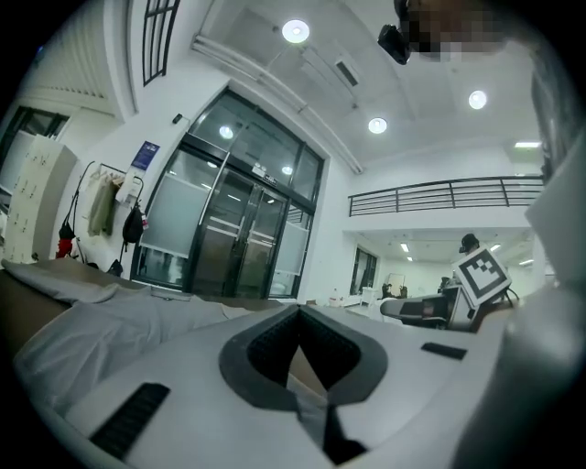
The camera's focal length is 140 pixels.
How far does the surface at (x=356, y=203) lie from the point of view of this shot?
Around 4.24 m.
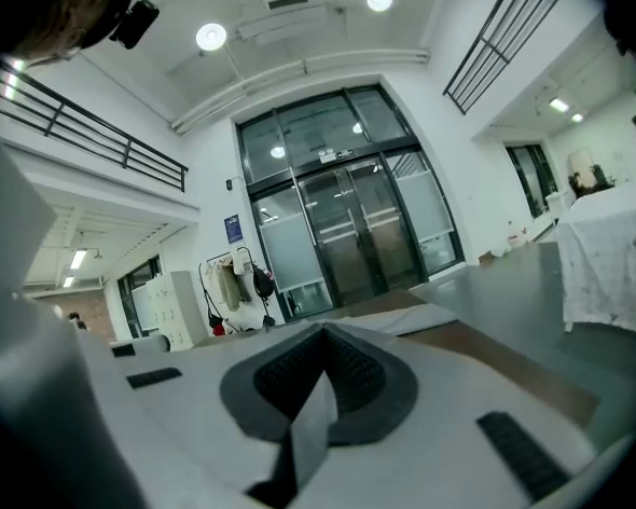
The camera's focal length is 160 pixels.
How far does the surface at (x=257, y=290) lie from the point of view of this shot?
Around 2.18 m.
